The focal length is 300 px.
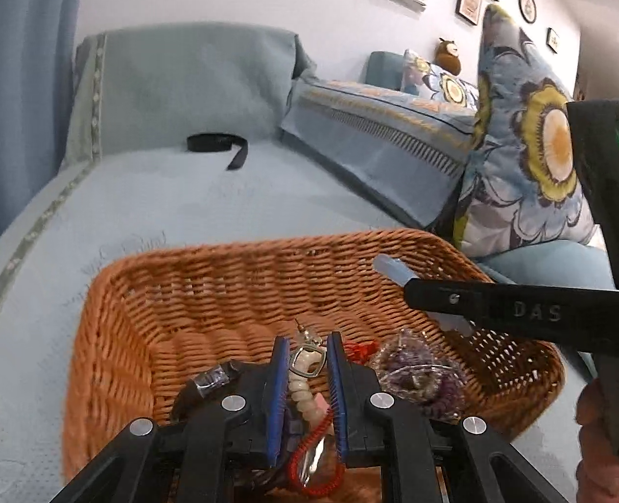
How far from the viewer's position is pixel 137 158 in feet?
2.279

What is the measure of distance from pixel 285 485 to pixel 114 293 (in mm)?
153

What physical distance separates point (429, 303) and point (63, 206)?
23.09 inches

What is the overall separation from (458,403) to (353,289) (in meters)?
0.128

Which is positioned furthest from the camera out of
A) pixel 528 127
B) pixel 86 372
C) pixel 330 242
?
pixel 528 127

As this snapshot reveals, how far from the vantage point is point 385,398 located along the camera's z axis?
7.5 centimetres

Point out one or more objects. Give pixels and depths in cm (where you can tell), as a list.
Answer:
- white bead bracelet (302, 395)
- red cord (310, 456)
- dark band (212, 380)
- light blue bedspread (124, 201): 43.1 cm
- wicker basket (231, 279): 21.3 cm
- small silver earring (307, 361): 15.4 cm

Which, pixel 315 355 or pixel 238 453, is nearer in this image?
pixel 238 453

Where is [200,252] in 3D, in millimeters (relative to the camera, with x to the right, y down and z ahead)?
(-76, 0, 202)

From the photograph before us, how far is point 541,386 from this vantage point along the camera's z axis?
0.437 ft

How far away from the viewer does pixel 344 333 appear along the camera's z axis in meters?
0.224

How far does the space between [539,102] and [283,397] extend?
44.5cm

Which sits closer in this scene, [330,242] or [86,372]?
[86,372]

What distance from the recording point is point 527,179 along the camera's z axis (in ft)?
1.035

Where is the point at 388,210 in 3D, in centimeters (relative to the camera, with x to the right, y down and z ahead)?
(14.3, -7.5, 53.3)

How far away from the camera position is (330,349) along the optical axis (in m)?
0.106

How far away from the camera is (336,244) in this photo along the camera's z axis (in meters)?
0.238

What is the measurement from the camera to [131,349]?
15.9cm
